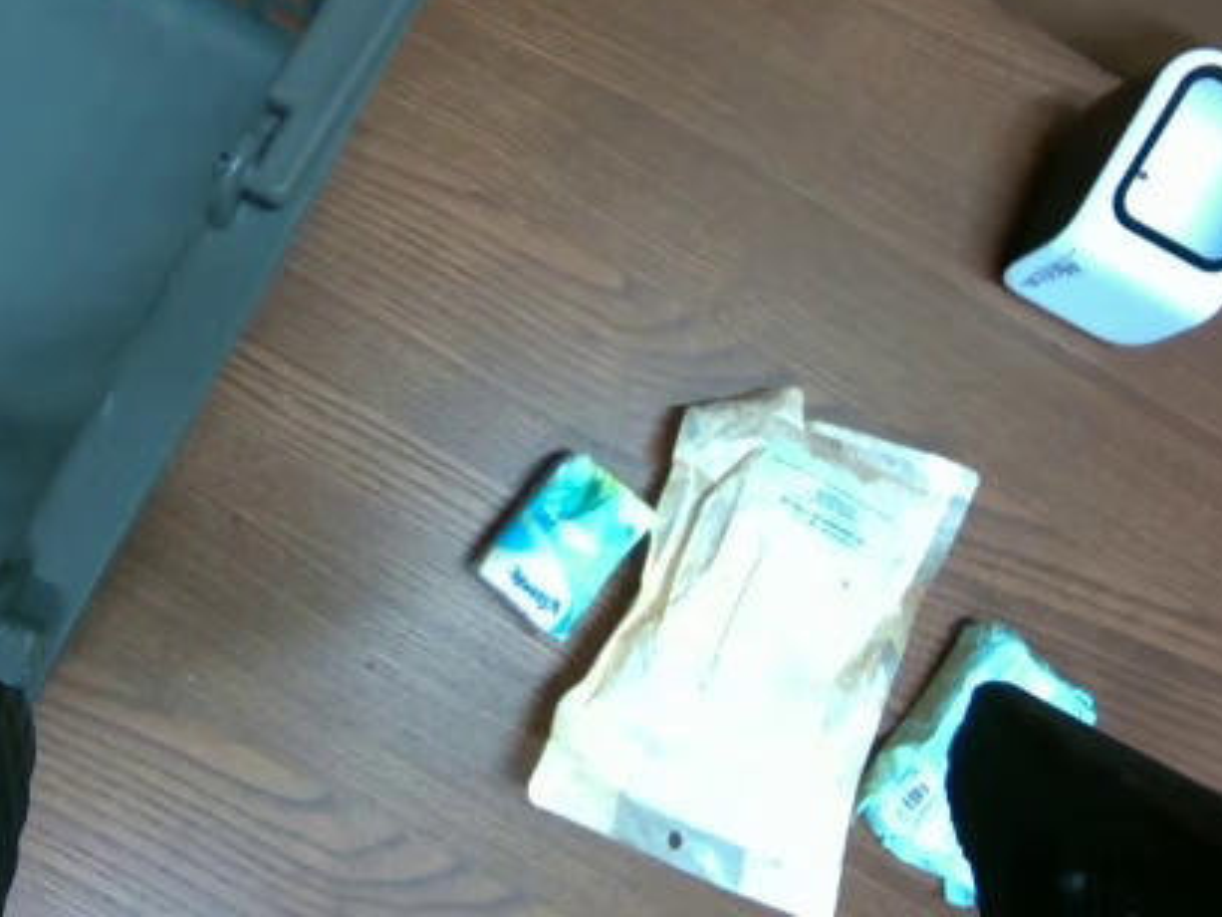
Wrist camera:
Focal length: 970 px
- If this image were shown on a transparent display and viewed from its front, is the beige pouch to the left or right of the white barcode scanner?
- Left.
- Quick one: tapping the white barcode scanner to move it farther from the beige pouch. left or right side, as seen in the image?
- Left.
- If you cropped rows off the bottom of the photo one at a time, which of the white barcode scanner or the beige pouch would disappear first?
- The beige pouch.
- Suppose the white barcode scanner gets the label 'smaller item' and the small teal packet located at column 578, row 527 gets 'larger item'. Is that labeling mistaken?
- Yes.
